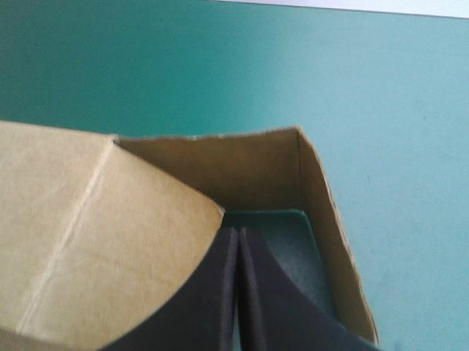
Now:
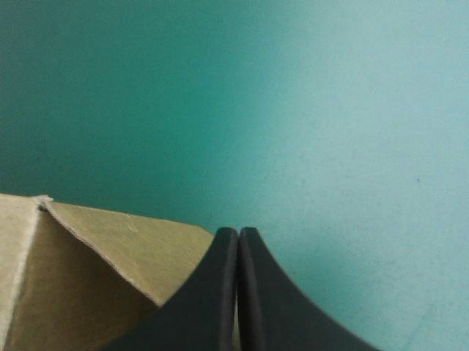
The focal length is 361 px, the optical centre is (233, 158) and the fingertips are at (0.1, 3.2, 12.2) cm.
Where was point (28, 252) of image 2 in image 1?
[102, 167]
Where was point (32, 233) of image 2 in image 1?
[107, 156]
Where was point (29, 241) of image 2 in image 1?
[104, 160]
